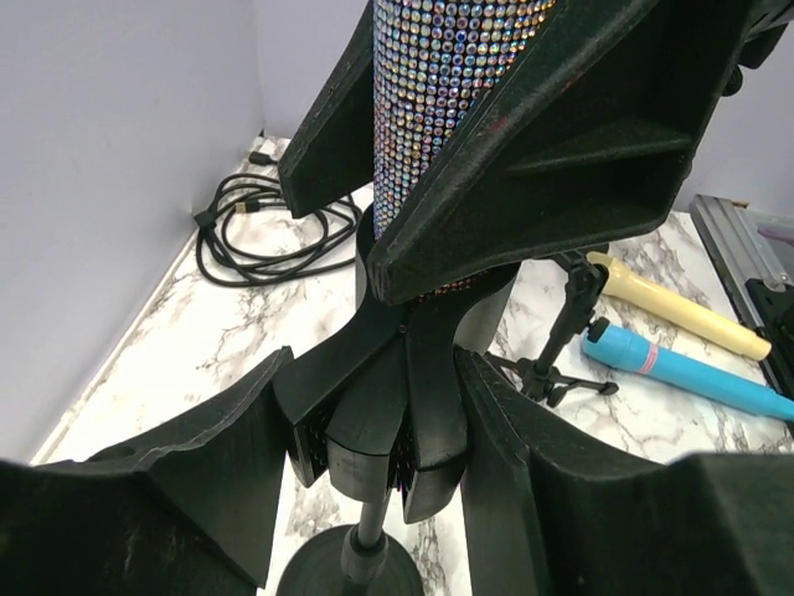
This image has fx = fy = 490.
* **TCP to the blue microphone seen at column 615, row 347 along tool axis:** 21.7 cm
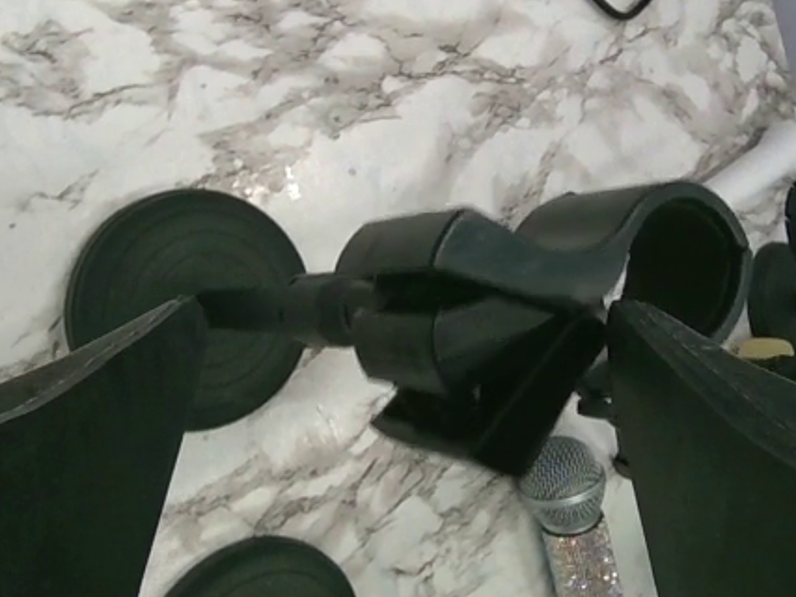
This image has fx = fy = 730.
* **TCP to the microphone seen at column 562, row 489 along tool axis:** 7.1 cm
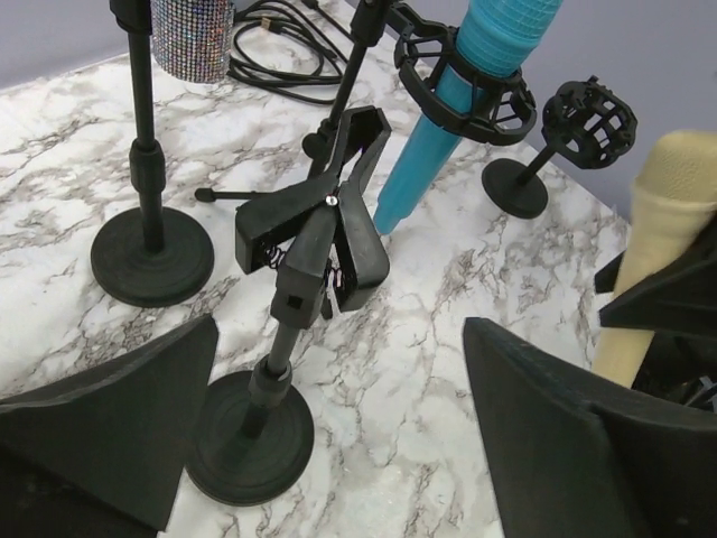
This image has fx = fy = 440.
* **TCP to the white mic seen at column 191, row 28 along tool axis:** 14.3 cm
